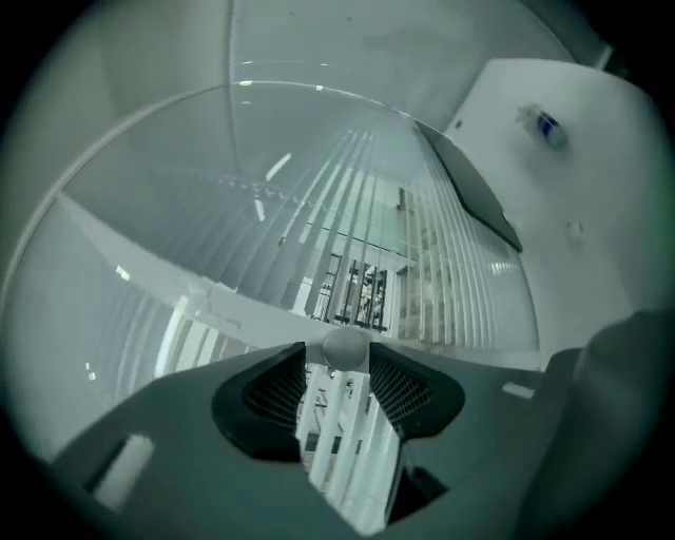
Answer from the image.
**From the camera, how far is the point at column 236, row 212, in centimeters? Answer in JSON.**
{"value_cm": 18.0}

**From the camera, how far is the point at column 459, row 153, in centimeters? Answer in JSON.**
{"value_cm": 48.1}

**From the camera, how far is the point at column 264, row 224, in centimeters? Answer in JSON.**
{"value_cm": 18.1}

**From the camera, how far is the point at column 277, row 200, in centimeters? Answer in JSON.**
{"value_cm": 20.3}

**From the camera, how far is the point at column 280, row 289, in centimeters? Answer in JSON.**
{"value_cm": 14.9}

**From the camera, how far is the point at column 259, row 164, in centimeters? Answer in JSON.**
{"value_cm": 23.4}

